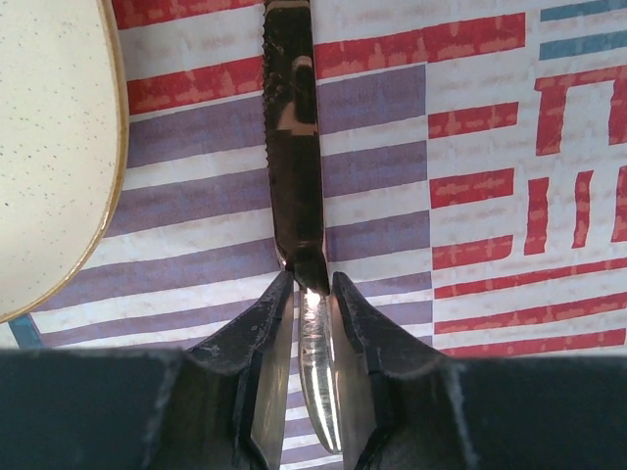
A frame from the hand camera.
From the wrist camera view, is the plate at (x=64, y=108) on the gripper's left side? Yep.
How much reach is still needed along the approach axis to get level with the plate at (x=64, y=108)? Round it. About 2 centimetres.
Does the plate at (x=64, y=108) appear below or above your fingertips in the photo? Above.
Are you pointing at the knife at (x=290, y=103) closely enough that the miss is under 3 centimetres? Nope.
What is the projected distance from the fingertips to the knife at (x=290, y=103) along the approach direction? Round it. About 3 centimetres.
